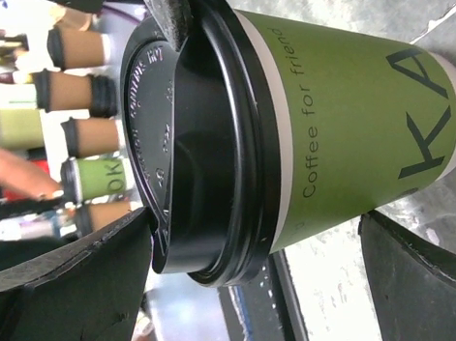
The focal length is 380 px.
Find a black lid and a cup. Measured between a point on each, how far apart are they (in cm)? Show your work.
Black lid: pixel (201, 142), depth ≈ 8.5 cm
Cup: pixel (289, 127), depth ≈ 9.1 cm
Gap across the image ≈ 2.0 cm
Depth gap = 9.1 - 8.5 = 0.6 cm
Total distance = sqrt(gap across the image^2 + depth gap^2) = sqrt(2.0^2 + 0.6^2) = 2.1 cm
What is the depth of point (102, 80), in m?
0.752
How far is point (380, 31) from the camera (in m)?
0.183
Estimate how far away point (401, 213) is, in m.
0.187
